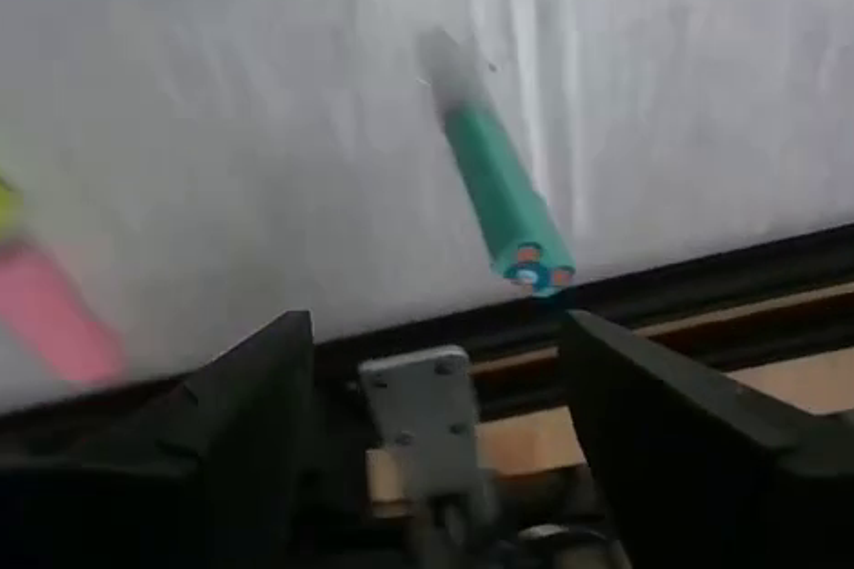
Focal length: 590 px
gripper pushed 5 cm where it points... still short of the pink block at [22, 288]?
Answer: yep
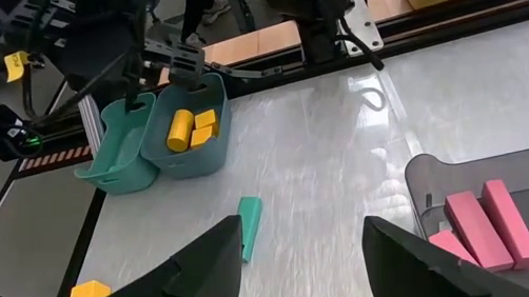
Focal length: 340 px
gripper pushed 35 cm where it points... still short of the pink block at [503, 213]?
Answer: nope
